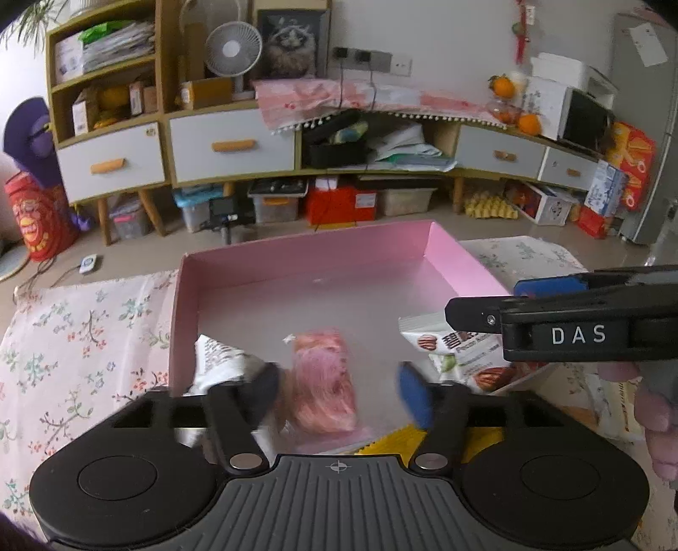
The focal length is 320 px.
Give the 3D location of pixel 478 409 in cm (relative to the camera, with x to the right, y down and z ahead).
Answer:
(4.3, 3.7, 8.8)

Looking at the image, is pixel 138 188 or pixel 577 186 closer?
pixel 138 188

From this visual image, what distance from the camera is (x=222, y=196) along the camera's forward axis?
2.967 ft

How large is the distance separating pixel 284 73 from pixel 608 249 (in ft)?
5.549

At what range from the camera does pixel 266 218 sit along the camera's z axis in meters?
1.009

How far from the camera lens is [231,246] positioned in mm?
261

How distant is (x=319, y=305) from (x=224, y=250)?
96 millimetres

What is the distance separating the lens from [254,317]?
0.257m

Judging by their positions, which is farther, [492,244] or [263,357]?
[492,244]

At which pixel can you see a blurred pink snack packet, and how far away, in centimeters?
[324,386], 18.0 centimeters

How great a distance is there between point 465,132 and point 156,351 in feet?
3.561

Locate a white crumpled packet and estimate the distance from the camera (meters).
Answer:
(225, 360), 0.159 meters

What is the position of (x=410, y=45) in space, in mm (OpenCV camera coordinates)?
(269, -943, 917)

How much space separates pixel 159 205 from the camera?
2.983ft

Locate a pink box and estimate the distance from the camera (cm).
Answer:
[322, 250], 29.3 cm

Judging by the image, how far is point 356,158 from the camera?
35.87 inches

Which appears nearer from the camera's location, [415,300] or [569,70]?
[415,300]

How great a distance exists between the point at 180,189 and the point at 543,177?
56.49 inches

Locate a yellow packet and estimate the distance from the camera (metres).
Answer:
[394,439], 0.136 metres

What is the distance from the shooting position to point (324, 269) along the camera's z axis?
30.4cm

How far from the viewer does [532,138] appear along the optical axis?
0.991 metres

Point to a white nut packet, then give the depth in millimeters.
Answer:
(462, 352), 183 millimeters
